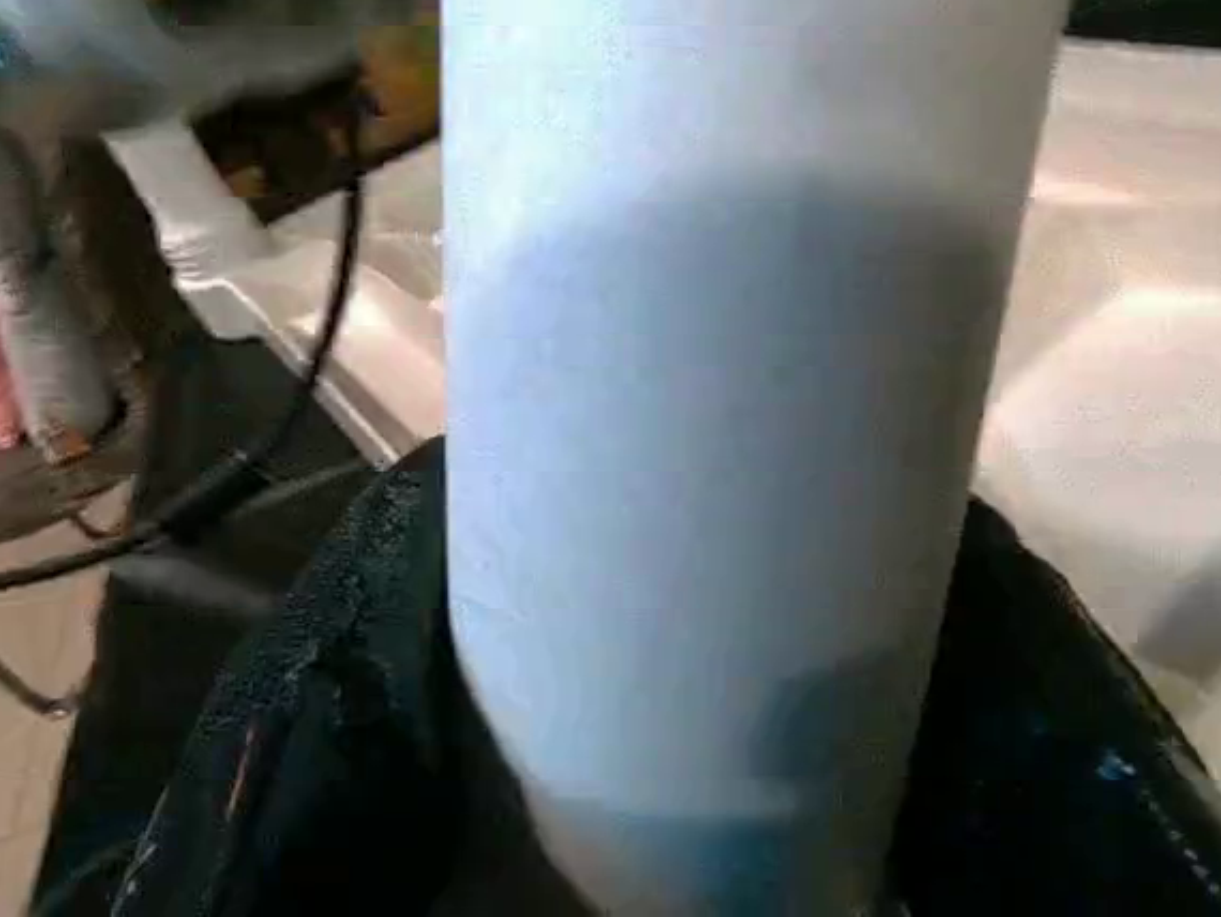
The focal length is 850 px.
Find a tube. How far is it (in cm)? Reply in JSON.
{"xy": [744, 114], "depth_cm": 5.3}
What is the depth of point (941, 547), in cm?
6.7
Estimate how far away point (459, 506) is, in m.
0.069
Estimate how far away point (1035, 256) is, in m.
0.308
